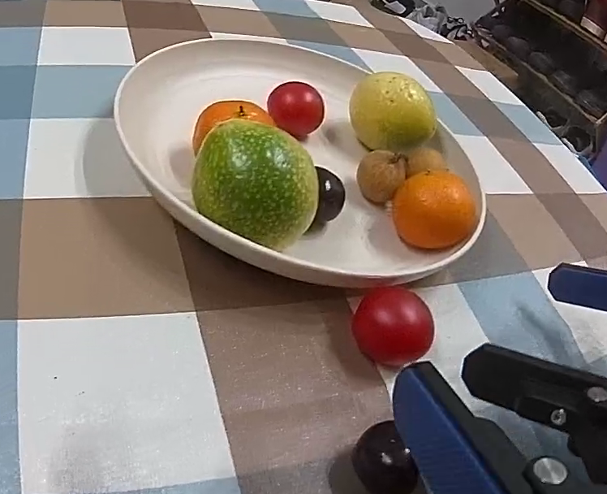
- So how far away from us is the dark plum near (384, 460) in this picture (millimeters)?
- 149 millimeters
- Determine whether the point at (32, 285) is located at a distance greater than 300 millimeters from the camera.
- no
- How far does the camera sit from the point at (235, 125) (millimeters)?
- 186 millimeters
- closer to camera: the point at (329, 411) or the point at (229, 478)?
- the point at (229, 478)
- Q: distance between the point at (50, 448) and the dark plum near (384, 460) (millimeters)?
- 105 millimeters
